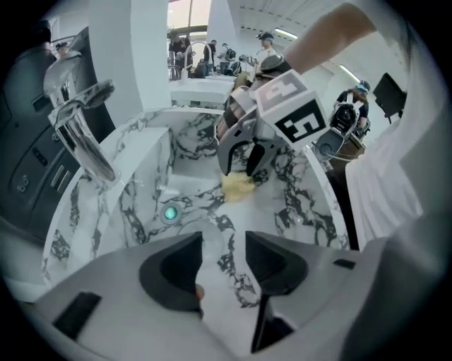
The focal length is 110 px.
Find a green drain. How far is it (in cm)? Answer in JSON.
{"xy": [169, 212], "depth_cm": 24.4}
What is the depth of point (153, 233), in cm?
21.0
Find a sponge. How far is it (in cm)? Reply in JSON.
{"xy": [239, 186], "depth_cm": 28.7}
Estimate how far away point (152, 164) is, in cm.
21.0
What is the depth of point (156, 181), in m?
0.235
